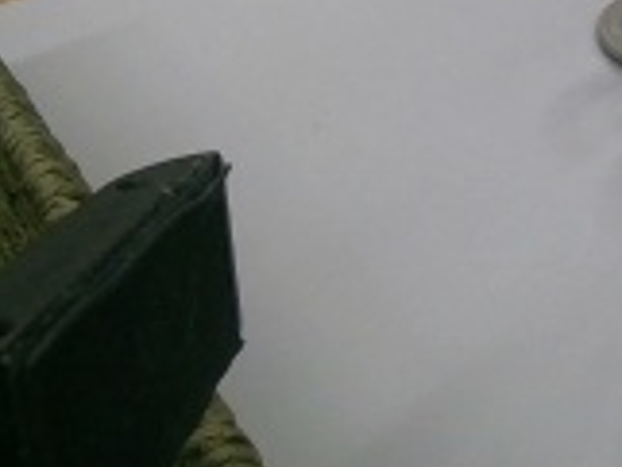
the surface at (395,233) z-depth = 12 inches.
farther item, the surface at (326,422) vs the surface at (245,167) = The surface at (245,167).
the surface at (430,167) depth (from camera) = 12 inches.
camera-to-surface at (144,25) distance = 16 inches.
